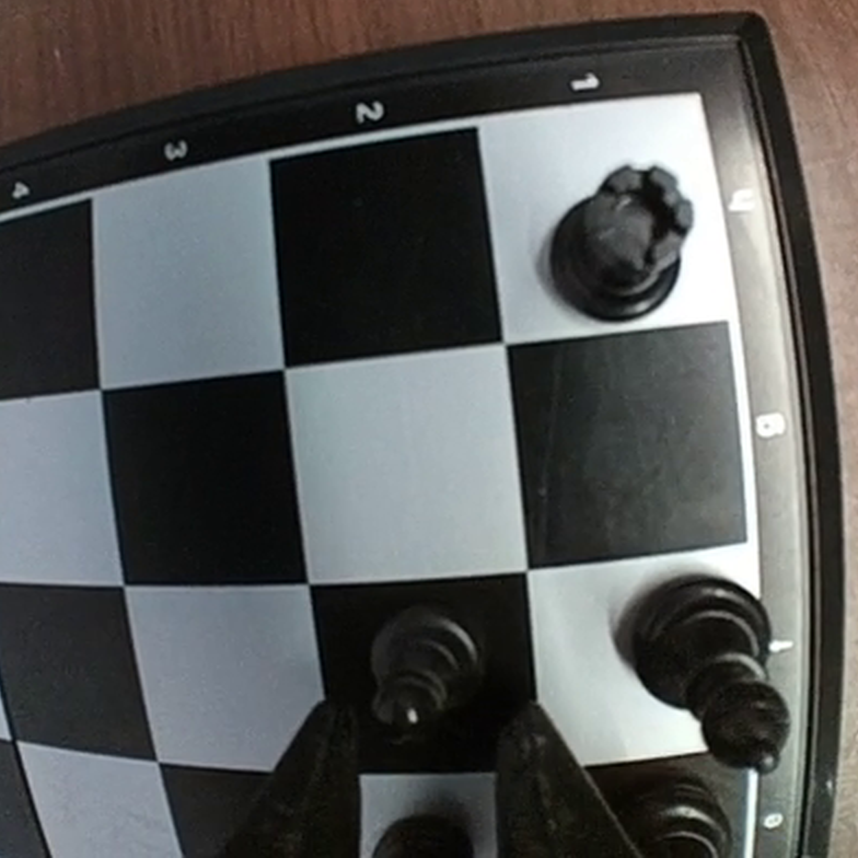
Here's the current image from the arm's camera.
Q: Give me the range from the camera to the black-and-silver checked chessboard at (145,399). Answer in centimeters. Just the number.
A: 10.8
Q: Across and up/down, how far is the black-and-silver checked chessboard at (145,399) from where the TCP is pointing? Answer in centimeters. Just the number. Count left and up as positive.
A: [4.4, 3.6]
